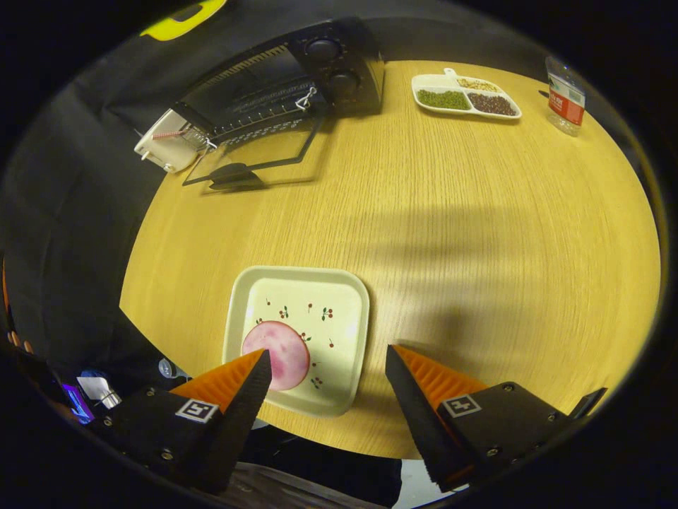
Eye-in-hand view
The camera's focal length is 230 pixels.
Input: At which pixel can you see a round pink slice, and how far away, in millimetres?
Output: (278, 343), 190 mm
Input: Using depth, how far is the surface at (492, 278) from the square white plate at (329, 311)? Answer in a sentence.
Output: The estimated distance from the square white plate at (329, 311) to the surface at (492, 278) is 146 mm.
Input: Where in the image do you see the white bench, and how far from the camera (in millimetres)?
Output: I can't tell, because I don't see any white bench.
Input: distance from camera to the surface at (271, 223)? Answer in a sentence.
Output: The surface at (271, 223) has a depth from the camera of 259 mm.
